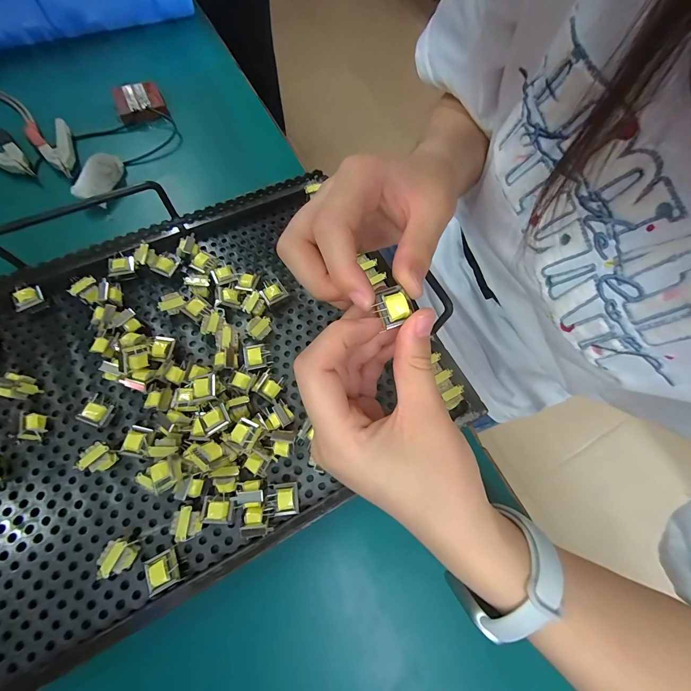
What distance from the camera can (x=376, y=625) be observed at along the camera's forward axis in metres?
0.210

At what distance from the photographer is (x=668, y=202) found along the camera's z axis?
0.190 m

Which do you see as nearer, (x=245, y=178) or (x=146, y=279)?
(x=146, y=279)

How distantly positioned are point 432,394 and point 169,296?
8.87 inches

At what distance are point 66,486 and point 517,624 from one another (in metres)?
0.286

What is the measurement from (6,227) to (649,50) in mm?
408

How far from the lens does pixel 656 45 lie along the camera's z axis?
15.8 centimetres

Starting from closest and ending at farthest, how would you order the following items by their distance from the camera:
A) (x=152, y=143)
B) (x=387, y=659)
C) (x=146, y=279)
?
(x=387, y=659) < (x=146, y=279) < (x=152, y=143)

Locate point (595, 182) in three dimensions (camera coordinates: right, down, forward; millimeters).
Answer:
(168, -109, 217)

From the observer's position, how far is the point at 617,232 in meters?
0.213

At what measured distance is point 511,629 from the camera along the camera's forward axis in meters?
0.159

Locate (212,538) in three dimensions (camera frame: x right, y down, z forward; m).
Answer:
(-0.090, 0.131, 0.219)

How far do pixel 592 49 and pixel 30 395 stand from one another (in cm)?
43.1

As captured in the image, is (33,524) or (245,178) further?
(245,178)

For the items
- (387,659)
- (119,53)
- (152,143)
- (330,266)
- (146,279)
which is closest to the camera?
(330,266)

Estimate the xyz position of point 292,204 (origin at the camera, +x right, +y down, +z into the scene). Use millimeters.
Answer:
(-53, -142, 324)

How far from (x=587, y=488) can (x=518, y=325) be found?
0.827 m

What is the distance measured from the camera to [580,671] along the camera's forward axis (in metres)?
0.163

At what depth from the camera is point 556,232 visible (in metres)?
0.247

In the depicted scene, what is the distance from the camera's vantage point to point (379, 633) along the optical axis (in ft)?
0.682

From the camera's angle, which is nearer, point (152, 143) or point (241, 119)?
point (152, 143)

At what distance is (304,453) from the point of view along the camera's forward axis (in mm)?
244

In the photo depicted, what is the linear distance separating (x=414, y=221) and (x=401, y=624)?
0.824 feet
